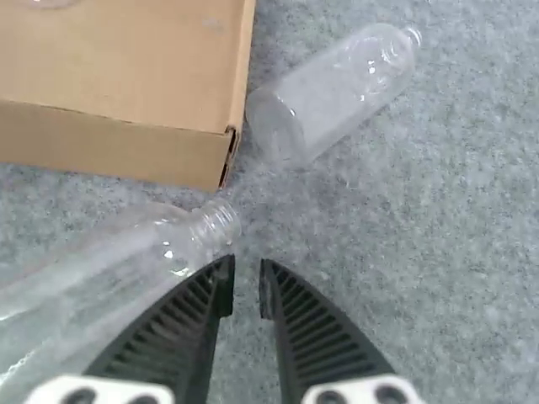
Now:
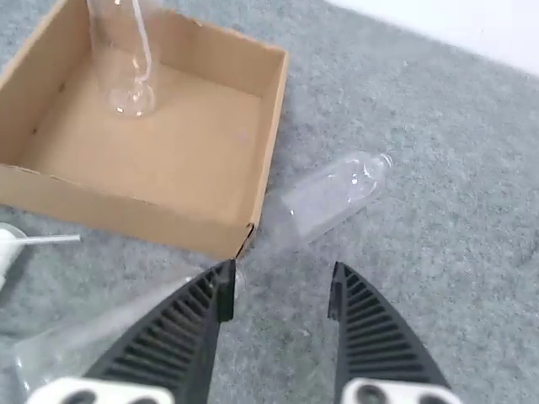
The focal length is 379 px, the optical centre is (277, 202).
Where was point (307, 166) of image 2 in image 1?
[306, 57]
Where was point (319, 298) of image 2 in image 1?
[338, 229]
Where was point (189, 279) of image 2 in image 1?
[158, 221]
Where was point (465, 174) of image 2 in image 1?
[509, 55]
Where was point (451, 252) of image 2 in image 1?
[502, 154]
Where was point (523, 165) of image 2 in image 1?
out of view
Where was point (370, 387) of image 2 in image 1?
on the gripper
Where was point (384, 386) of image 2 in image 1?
on the gripper
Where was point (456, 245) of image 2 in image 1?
[508, 145]
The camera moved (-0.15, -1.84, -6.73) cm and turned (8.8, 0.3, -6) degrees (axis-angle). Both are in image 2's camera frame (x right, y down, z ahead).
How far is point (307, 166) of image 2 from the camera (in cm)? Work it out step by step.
In image 1: (306, 57)
Lens distortion: small
With the camera's turn undone = (306, 57) rotated by (-8.8, -0.3, 6) degrees = (314, 124)
Disparity in y = 124 − 166 = -42 px
Pixels from centre = 124 − 202 = -78 px
Depth = (focal length × move down − pixels from centre × move ahead) / disparity = (379 × (-1.84) − (-78) × (-6.73)) / (-42) = (-697.36 − 524.94) / (-42) = -1222.3 / (-42) = 29.1 cm
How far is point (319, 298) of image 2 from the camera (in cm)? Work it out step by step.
In image 1: (338, 229)
Lens distortion: small
With the camera's turn undone = (338, 229) rotated by (-8.8, -0.3, 6) degrees = (331, 295)
Disparity in x = 331 − 319 = 12 px
Pixels from centre = 331 − 277 = 54 px
Depth = (focal length × move right − pixels from centre × move ahead) / disparity = (379 × (-0.15) − 54 × (-6.73)) / 12 = (-56.85 − (-363.42)) / 12 = 306.57 / 12 = 25.5 cm
